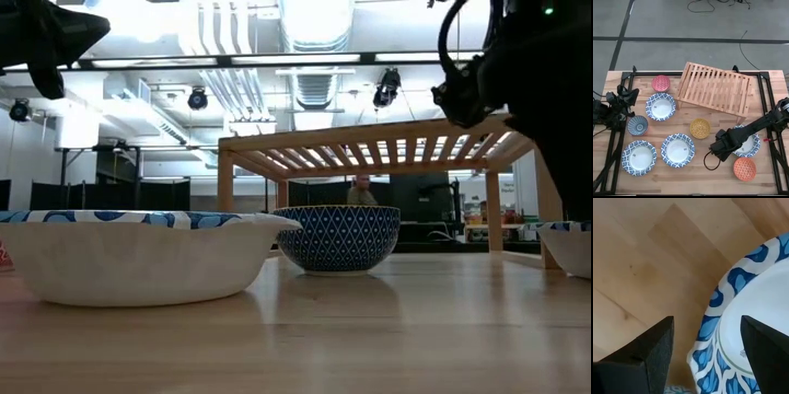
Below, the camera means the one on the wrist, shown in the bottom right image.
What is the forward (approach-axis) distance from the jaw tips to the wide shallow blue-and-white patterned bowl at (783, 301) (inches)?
2.4 inches

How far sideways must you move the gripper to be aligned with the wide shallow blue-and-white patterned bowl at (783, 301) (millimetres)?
right by 71 millimetres

